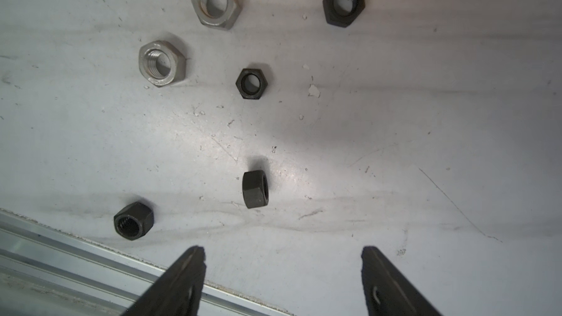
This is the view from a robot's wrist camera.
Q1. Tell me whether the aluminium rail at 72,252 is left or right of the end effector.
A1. Left, I think.

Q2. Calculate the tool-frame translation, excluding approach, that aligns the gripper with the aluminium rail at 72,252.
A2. The gripper should go 18.8 centimeters to the left and 8.0 centimeters down.

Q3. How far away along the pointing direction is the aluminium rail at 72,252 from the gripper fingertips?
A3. I'd say 6.0 centimeters.

